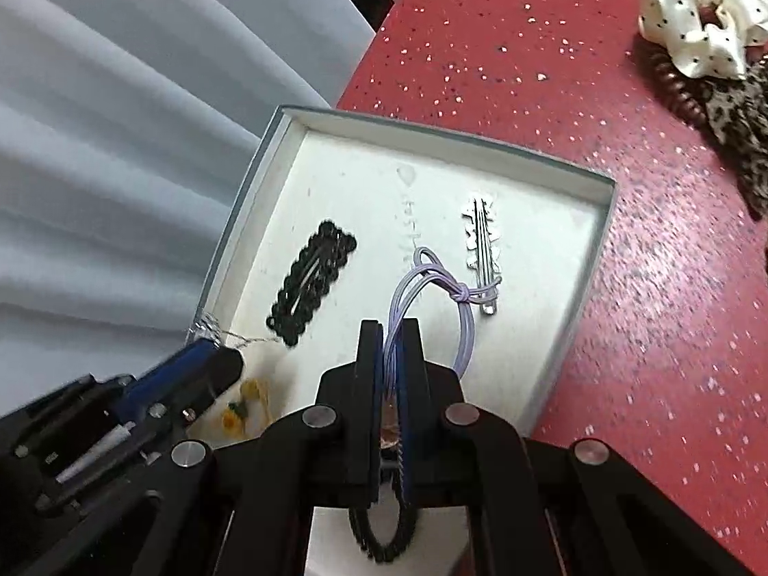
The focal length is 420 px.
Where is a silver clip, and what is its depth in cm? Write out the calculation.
Location: (481, 228)
Opposite edges: (479, 194), (486, 285)
Size in the image = sqrt((486 - 479)^2 + (285 - 194)^2) = 91 px
Real size ≈ 4.9 cm
Distance = focal length * real size / size in the image = 420 * 4.9 / 91 = 22.6 cm
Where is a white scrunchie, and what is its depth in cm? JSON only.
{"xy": [663, 24], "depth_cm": 16.0}
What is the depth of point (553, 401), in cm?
19.0
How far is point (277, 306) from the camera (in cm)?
26.1
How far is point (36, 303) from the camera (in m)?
0.308
